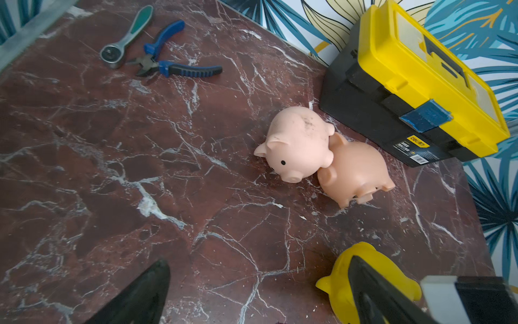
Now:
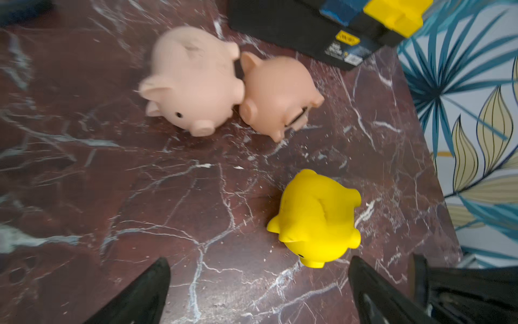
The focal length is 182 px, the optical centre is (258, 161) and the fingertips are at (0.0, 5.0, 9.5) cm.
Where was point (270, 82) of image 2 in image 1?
[353, 159]
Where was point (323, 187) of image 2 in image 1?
[384, 266]
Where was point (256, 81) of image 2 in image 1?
[341, 155]
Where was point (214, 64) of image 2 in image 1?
[319, 137]
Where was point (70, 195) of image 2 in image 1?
[190, 191]
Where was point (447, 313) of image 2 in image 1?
out of view
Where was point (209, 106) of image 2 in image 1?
[306, 163]
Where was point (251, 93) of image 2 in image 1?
[334, 163]
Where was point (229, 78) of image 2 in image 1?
[325, 148]
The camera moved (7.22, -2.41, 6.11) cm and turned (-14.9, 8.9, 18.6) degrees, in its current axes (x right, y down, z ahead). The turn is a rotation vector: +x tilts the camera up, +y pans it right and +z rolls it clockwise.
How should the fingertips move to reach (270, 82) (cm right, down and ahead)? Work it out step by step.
Match in image 1: (353, 159)
Lens distortion: small
Without the rotation = (353, 159) rotated by (14.9, -8.9, -18.6) degrees = (311, 87)
Shift in x = 311 − 270 = 41 px
Pixels from centre = 311 − 258 = 53 px
Depth = (focal length × move right − pixels from centre × move ahead) ÷ shift = (182 × 7.22 − 53 × 6.11) ÷ 41 = (1314.04 − 323.83) ÷ 41 = 990.21 ÷ 41 = 24.2 cm
Right of the camera ≈ 1.7 cm
Down from the camera ≈ -9.9 cm
Offset = (right, down, depth) − fingertips = (1.7, -9.9, 24.2) − (0.0, 5.0, 9.5) = (1.7, -14.9, 14.7) cm
If I closed now, would that point be between the fingertips? no
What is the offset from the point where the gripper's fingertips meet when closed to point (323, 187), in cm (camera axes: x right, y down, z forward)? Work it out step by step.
Match in image 1: (384, 266)
Lens distortion: small
Without the rotation = (384, 266) rotated by (14.9, -8.9, -18.6) degrees = (354, 172)
Shift in x = 354 − 323 = 31 px
Pixels from centre = 354 − 258 = 96 px
Depth = (focal length × move right − pixels from centre × move ahead) ÷ shift = (182 × 7.22 − 96 × 6.11) ÷ 31 = (1314.04 − 586.56) ÷ 31 = 727.48 ÷ 31 = 23.5 cm
Right of the camera ≈ 8.5 cm
Down from the camera ≈ 3.2 cm
Offset = (right, down, depth) − fingertips = (8.5, 3.2, 23.5) − (0.0, 5.0, 9.5) = (8.5, -1.8, 14.0) cm
If I closed now, would that point be between the fingertips? no
